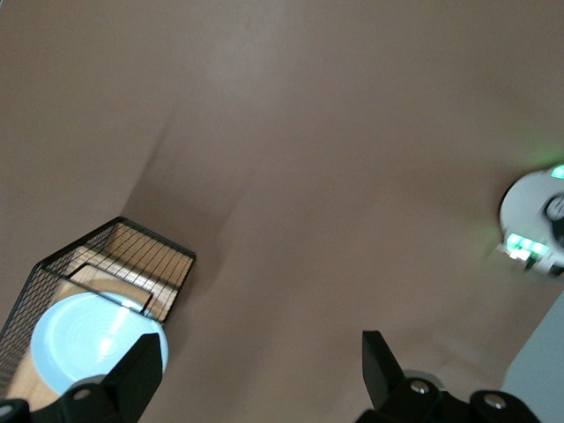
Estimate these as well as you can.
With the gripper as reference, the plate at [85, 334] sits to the left.
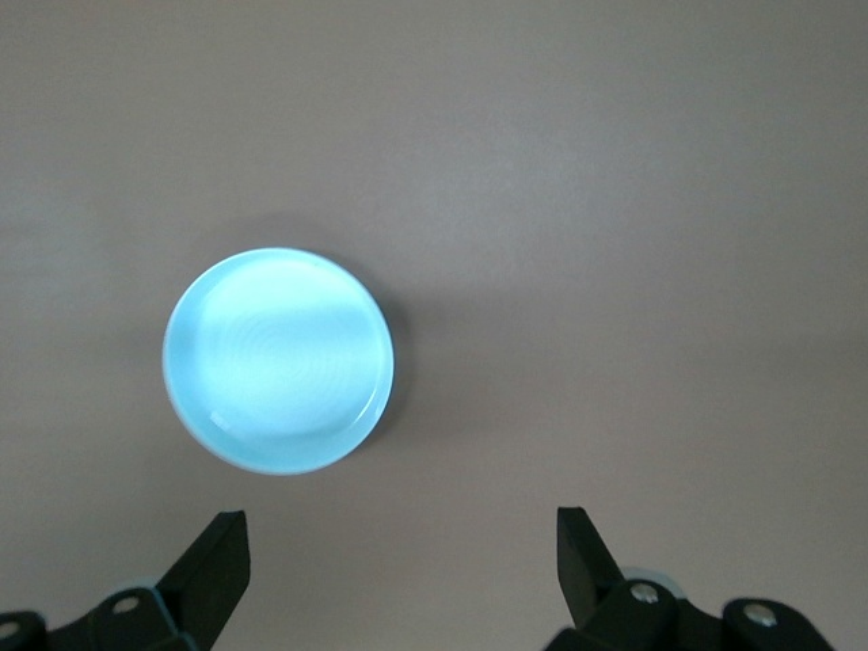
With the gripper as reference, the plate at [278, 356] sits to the left.
